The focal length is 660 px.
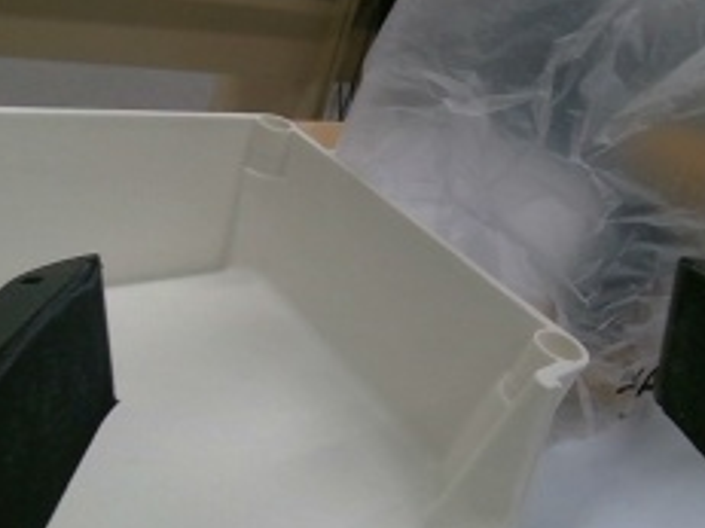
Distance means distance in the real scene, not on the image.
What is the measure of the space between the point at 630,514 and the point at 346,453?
12.5 centimetres

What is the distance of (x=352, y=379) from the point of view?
29.5cm

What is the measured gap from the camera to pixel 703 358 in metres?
0.09

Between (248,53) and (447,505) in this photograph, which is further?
(248,53)

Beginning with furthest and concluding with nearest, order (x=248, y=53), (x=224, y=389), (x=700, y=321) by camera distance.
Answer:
(x=248, y=53), (x=224, y=389), (x=700, y=321)

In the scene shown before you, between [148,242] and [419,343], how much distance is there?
0.14 meters

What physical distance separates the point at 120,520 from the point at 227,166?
170mm

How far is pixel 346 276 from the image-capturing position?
0.973 feet

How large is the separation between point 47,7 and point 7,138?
1342 mm

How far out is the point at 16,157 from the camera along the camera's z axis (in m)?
0.25

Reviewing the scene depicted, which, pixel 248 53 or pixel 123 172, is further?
pixel 248 53

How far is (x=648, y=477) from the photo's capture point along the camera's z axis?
304mm

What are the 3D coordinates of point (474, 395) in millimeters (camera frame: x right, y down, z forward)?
(46, 50, 251)

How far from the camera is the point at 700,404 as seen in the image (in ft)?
0.31

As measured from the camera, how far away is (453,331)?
0.26 meters

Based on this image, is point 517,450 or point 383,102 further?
point 383,102

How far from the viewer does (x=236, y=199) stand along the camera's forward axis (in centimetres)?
32.6

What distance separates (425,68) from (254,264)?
0.13m

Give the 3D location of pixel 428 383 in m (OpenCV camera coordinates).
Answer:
(0.030, 0.048, 0.267)

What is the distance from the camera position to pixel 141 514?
210 mm

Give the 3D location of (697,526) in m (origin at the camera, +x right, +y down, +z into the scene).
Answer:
(0.147, 0.112, 0.287)

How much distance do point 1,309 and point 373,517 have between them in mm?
185

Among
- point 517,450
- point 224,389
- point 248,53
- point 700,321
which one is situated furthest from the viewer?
point 248,53
